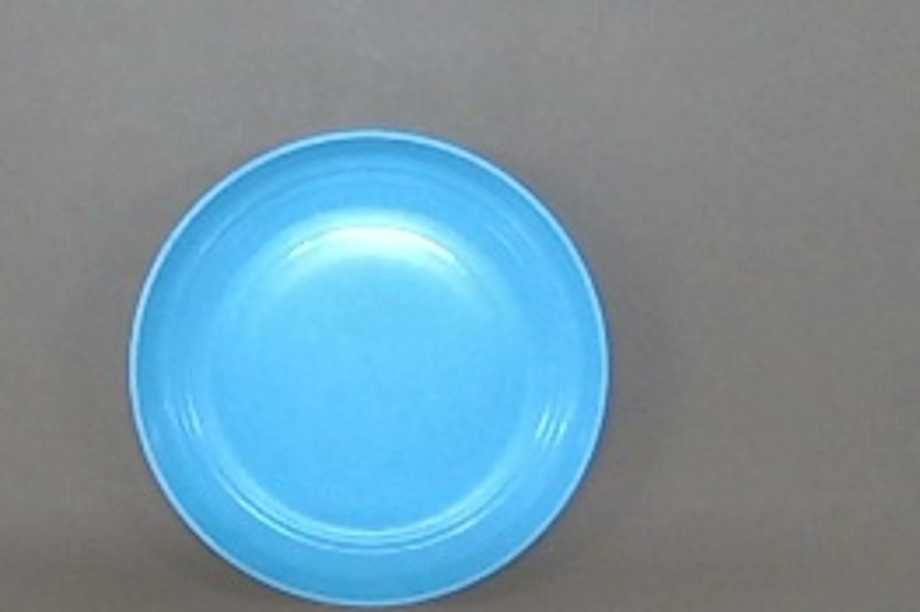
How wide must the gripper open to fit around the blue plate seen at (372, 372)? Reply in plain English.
Roughly 19.8 cm.
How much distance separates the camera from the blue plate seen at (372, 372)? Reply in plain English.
Its depth is about 57.9 cm.
